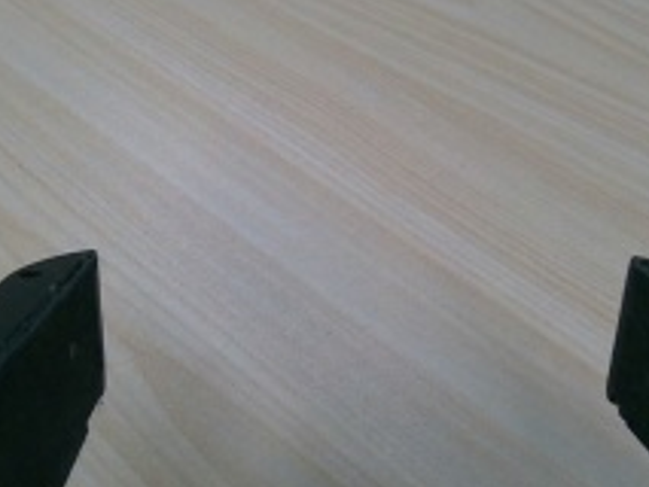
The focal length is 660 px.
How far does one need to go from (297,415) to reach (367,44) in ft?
0.42

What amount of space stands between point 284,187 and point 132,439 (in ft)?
0.25

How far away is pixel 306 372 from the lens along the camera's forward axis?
14.9 centimetres

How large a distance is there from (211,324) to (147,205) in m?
0.04

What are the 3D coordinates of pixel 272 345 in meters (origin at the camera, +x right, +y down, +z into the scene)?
(-0.012, 0.023, 0.152)

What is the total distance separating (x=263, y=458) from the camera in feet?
0.45

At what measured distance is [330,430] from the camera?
14.2 centimetres

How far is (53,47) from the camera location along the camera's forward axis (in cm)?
20.3

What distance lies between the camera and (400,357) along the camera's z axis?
0.502 ft

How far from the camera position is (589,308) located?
16.6 cm

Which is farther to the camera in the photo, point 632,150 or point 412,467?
point 632,150

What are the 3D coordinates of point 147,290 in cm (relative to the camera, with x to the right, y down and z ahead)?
(-4.2, 1.1, 15.6)

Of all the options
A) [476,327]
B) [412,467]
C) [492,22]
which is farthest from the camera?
[492,22]

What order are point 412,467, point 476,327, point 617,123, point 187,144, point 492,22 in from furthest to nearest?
1. point 492,22
2. point 617,123
3. point 187,144
4. point 476,327
5. point 412,467

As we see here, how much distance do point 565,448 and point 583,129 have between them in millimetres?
102

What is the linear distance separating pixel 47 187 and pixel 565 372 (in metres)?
0.14

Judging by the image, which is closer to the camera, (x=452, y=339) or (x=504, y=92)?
(x=452, y=339)

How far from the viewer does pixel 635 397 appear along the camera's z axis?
0.10m

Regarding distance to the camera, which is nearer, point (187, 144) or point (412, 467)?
point (412, 467)

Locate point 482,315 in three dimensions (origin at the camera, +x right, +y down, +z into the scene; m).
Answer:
(0.038, 0.017, 0.162)

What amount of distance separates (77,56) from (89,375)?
0.14m

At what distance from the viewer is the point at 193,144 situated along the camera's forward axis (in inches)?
7.27

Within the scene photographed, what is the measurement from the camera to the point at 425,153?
19.1 centimetres
